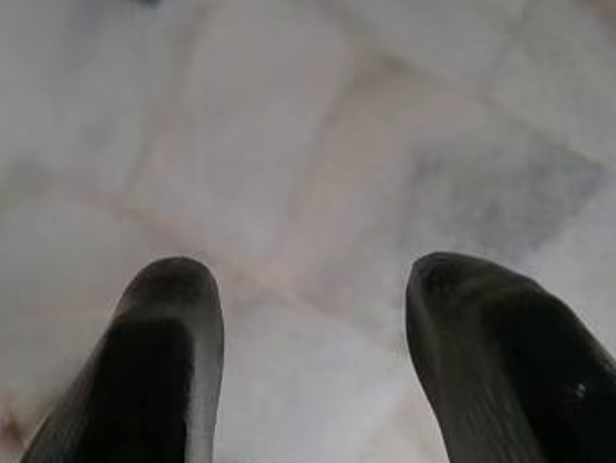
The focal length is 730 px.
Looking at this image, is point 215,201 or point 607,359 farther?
point 215,201

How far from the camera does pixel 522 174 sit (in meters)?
0.724

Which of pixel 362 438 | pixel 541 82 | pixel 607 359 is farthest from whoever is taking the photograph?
pixel 541 82

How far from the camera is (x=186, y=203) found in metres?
0.682

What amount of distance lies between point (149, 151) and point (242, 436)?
27.9cm

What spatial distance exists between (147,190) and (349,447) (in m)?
0.299

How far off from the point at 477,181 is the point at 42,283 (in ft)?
1.384

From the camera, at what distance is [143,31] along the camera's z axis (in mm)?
716

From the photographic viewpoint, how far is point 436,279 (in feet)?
0.309

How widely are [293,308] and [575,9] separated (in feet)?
1.404

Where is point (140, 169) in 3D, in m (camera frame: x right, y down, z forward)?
(-0.160, -0.059, 0.683)

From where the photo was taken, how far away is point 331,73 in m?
0.723

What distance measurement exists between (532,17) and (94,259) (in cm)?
50.2

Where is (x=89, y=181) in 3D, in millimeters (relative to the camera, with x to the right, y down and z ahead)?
(-207, -47, 676)

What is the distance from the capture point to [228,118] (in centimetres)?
70.1

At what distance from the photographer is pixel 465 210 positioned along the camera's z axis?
27.99 inches

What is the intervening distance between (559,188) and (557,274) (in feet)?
0.271

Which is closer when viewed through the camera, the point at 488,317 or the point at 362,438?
the point at 488,317

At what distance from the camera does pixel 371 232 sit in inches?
27.44

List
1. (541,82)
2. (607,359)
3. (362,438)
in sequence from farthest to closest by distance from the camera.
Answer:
(541,82) > (362,438) > (607,359)

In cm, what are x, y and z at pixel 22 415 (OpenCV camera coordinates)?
(-25.5, 16.4, 63.2)

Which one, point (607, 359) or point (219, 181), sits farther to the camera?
point (219, 181)

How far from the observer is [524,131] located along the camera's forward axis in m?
0.734
